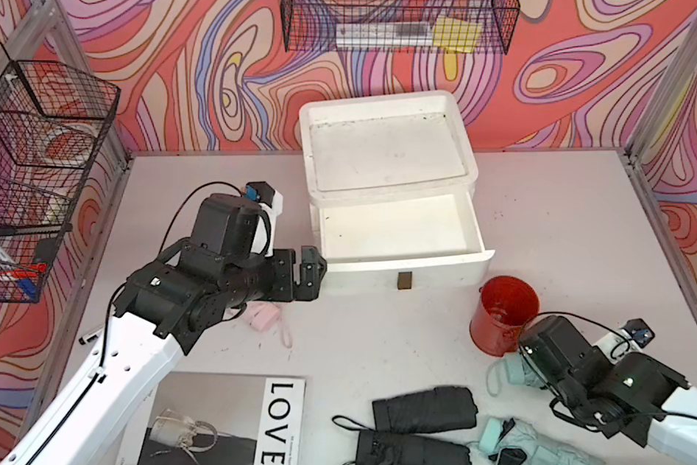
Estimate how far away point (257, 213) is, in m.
0.576
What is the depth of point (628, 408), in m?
0.543
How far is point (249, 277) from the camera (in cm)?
60.9
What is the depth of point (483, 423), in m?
0.831
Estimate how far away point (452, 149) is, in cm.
89.8
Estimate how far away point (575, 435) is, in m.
0.846
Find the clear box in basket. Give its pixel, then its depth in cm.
(389, 34), 82.8 cm
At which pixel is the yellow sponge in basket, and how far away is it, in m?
(449, 32), 0.926 m
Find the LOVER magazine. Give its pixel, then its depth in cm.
(238, 435), 80.6 cm
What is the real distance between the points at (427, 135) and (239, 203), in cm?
43.5
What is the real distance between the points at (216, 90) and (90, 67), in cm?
24.5
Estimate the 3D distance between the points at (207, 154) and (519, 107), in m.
0.713
